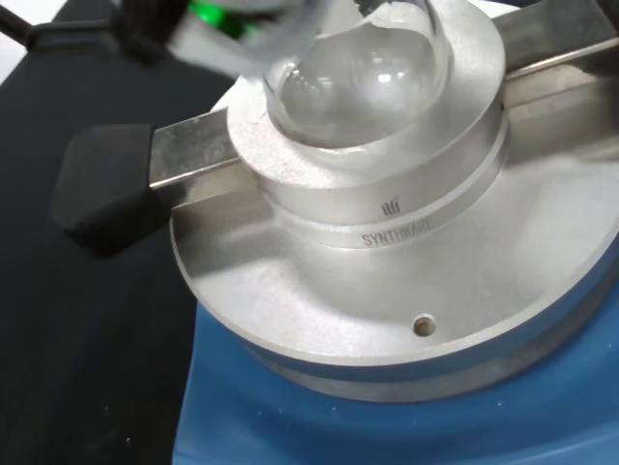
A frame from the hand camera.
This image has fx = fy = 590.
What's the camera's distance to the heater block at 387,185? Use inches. 5.6 in
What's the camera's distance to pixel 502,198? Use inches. 6.2 in
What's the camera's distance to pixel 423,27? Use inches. 6.0 in
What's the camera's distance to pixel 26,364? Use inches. 11.7 in
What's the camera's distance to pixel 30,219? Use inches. 14.3 in
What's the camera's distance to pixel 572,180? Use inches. 6.0 in
